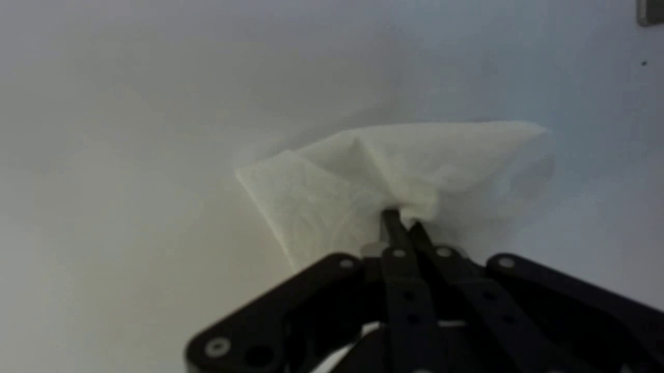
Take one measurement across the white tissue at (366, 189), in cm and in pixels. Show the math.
Real size ~ 14.2 cm
Edges: (262, 213), (551, 147)
Size in pixels = sqrt((551 - 262)**2 + (213 - 147)**2) = 296 px
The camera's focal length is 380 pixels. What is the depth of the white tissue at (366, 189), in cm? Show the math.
Depth = focal length * real size / size in pixels = 380 * 14.2 / 296 = 18.2 cm
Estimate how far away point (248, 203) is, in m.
0.188
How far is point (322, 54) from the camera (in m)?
0.174
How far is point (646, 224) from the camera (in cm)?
18.8
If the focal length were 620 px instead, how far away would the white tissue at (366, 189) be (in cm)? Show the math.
Depth = focal length * real size / size in pixels = 620 * 14.2 / 296 = 29.7 cm
